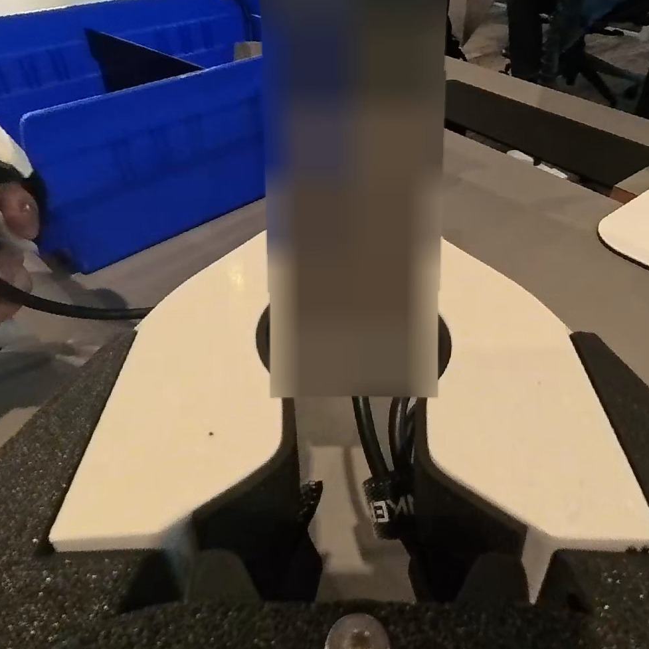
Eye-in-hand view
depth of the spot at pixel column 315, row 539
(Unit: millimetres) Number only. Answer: 206
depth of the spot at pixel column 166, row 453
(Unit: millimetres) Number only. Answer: 75
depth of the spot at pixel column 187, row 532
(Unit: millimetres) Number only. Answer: 66
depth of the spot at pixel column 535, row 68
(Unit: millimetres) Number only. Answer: 2285
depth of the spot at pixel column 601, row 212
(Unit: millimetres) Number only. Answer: 368
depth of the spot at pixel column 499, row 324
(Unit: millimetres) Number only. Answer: 93
